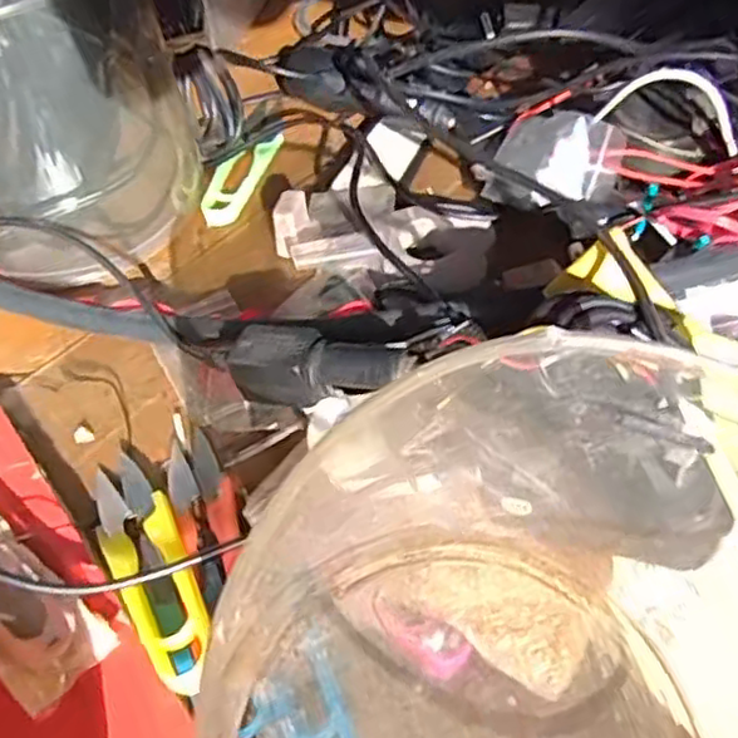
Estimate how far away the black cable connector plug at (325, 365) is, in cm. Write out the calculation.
Edge pixels: (230, 346), (401, 374)
Physical span ≈ 6.0 cm
Span in pixels = √((401 − 230)² + (374 − 346)²) = 173 px
Focal length ≈ 780 px
Distance = focal length × physical span / span in pixels = 780 × 6.0 / 173 = 27.1 cm
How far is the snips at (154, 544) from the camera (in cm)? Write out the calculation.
Edge pixels: (117, 465), (197, 692)
Physical span ≈ 7.9 cm
Span in pixels = √((197 − 117)² + (692 − 465)²) = 241 px
Distance = focal length × physical span / span in pixels = 780 × 7.9 / 241 = 25.6 cm
